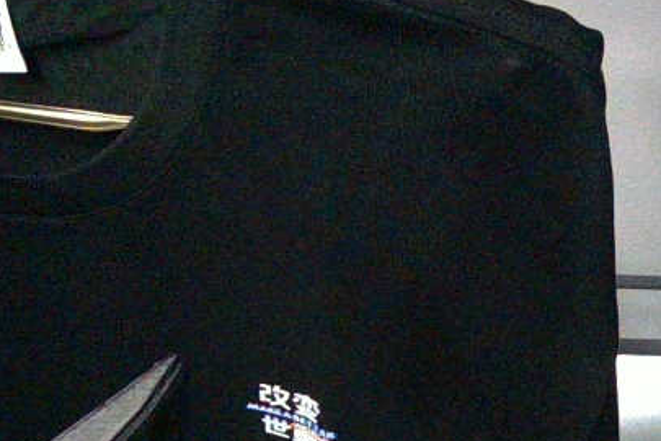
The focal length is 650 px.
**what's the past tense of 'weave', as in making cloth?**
The past tense of 'weave' in that sense is 'wove'.

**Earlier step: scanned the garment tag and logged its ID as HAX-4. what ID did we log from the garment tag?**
The logged garment tag ID was HAX-4.

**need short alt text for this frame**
Black shirt with small white Chinese print

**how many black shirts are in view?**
There is one black shirt in view.

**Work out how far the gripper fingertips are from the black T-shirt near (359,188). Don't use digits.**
six inches

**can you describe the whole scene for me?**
A black crew-neck shirt fills most of the view, with a thin gold-colored hanger bar visible inside the neck opening. Small white Chinese characters are printed near the bottom, and a grey pointed shape shows at the lower left. The background on the right is light grey with a couple of dark horizontal strips.

